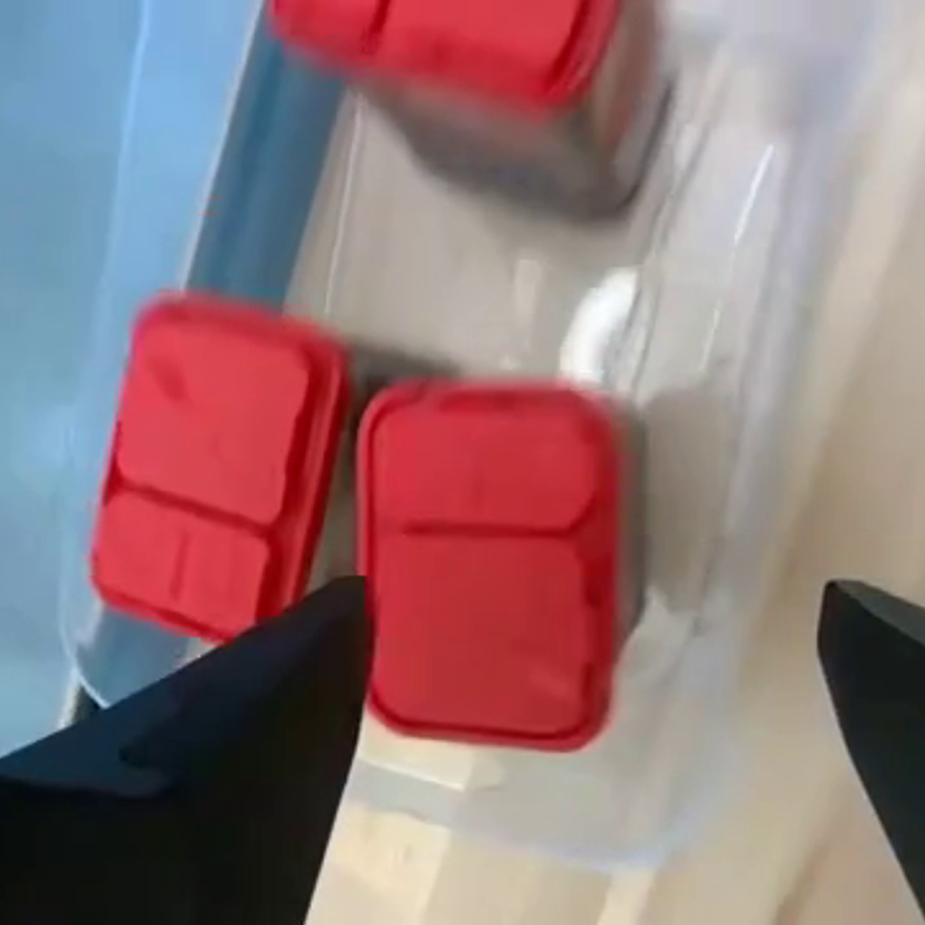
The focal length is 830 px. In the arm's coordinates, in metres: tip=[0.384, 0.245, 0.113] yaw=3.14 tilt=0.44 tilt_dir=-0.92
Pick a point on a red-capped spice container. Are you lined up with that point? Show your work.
Red-capped spice container: pixel (520, 86)
Spot straight below the gripper: (603, 589)
Error right in the image ≈ -0.013 m
Error up in the image ≈ 0.082 m
Image right, in the arm's axes = (cos(yaw), sin(yaw)) = (cos(3.14), sin(3.14)) = (-1.000, 0.002)
Image up, in the arm's axes = (-sin(yaw), cos(yaw)) = (-0.002, -1.000)
Move = error right × image right + error up × image up = -0.013 × (-1.000, 0.002) + 0.082 × (-0.002, -1.000) = (0.013, -0.082) m
Goal = tip + move = (0.384, 0.245) + (0.013, -0.082) = (0.397, 0.163) m
Distance to move = √(0.013² + (-0.082)²) = 0.083 m
Lined up (within 0.02 m)? 0.083 ≥ 0.02, so no
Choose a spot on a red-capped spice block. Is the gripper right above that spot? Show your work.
Red-capped spice block: pixel (235, 384)
Spot straight below the gripper: (603, 589)
Error right in the image ≈ -0.064 m
Error up in the image ≈ 0.035 m
Image right, in the arm's axes = (cos(yaw), sin(yaw)) = (cos(3.14), sin(3.14)) = (-1.000, 0.002)
Image up, in the arm's axes = (-sin(yaw), cos(yaw)) = (-0.002, -1.000)
Move = error right × image right + error up × image up = -0.064 × (-1.000, 0.002) + 0.035 × (-0.002, -1.000) = (0.064, -0.035) m
Goal = tip + move = (0.384, 0.245) + (0.064, -0.035) = (0.448, 0.210) m
Distance to move = √(0.064² + (-0.035)²) = 0.073 m
Lined up (within 0.02 m)? 0.073 ≥ 0.02, so no
